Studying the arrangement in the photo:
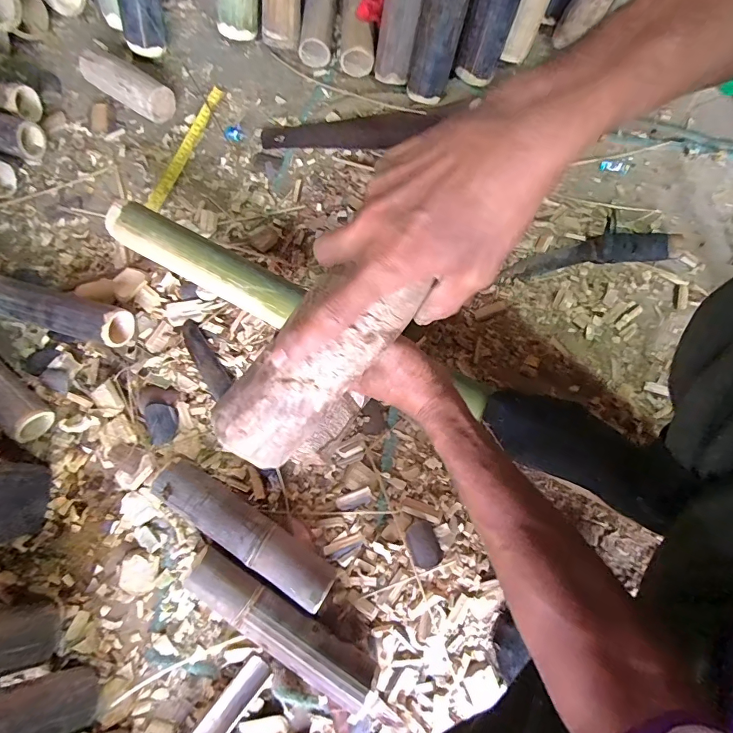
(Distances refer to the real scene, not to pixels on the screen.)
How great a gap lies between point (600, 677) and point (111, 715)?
578mm

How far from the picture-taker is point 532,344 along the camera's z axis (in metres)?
0.62

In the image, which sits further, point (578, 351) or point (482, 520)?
point (578, 351)

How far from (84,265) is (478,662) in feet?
2.62

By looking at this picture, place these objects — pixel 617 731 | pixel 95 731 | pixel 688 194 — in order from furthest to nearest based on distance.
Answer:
1. pixel 688 194
2. pixel 95 731
3. pixel 617 731

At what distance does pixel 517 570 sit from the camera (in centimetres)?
29.0

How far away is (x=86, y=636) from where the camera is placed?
530mm

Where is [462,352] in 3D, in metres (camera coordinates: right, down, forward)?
(0.144, -0.021, 0.618)

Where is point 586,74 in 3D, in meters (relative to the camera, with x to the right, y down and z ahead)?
(0.103, -0.136, 0.192)

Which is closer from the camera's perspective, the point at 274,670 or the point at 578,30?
the point at 274,670

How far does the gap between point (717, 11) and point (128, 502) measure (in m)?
0.72

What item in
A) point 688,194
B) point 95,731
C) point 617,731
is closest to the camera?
point 617,731

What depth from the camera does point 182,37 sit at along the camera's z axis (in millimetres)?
734

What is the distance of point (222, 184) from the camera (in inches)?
27.02

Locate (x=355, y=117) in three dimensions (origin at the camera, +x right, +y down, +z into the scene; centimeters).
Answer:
(-1.9, -42.2, 70.0)

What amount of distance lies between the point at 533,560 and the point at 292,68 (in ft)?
2.72

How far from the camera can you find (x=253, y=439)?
0.923ft

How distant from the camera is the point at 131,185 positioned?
684 millimetres

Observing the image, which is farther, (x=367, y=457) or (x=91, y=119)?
(x=91, y=119)

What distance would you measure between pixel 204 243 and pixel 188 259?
0.03 metres

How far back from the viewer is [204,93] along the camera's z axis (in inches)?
28.09

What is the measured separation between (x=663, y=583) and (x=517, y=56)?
0.79 meters

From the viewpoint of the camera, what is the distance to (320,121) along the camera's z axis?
705 millimetres
